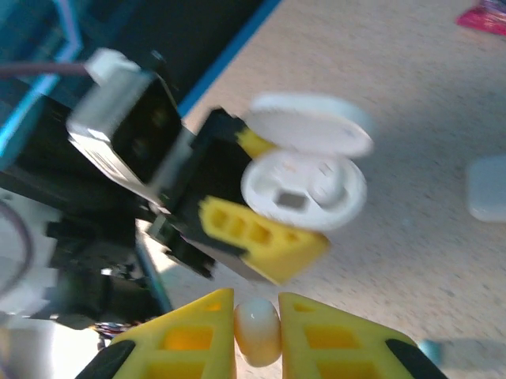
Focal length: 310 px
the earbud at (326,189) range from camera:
13.6 cm
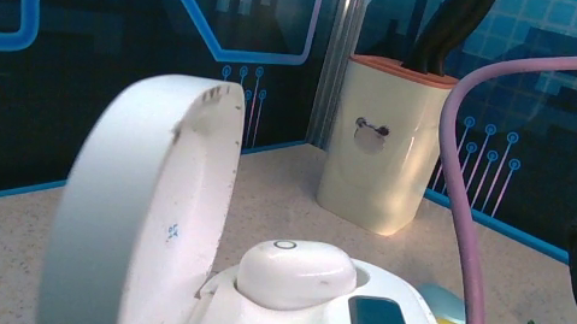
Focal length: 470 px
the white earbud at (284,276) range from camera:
7.5 cm
